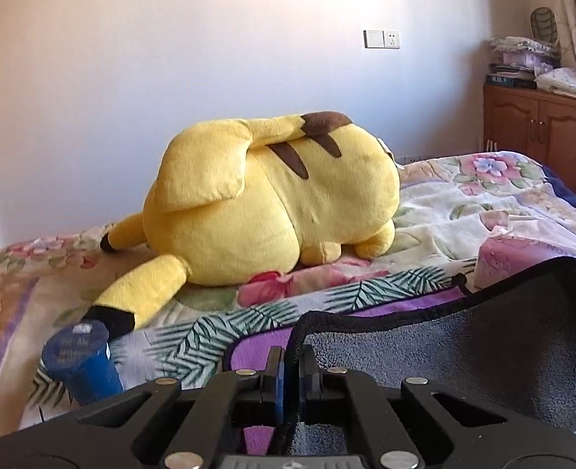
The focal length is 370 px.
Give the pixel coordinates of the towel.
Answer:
[462, 361]

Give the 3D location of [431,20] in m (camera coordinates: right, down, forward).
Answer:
(0.652, -1.008, 1.391)

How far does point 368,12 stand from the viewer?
1.339 metres

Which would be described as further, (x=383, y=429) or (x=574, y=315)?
(x=574, y=315)

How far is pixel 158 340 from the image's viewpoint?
366 millimetres

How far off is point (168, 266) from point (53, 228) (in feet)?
4.317

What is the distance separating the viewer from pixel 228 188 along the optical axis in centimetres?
43.7

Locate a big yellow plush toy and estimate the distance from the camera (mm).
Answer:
(271, 209), 479 mm

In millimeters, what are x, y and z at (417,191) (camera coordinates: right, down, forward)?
(280, -97, 754)

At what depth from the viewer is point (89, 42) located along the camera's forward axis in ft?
3.748

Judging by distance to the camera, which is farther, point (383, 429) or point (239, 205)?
point (239, 205)

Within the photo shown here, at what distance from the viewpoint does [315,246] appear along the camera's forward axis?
0.514 meters

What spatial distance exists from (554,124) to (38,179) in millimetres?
2182

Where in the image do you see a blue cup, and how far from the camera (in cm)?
(80, 361), 24.9 cm

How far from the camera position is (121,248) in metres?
0.596

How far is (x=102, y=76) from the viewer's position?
3.985 feet

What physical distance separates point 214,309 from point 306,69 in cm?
124.4

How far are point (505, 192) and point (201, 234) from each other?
0.677 metres

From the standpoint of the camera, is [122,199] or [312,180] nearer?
[312,180]

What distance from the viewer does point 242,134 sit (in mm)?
474
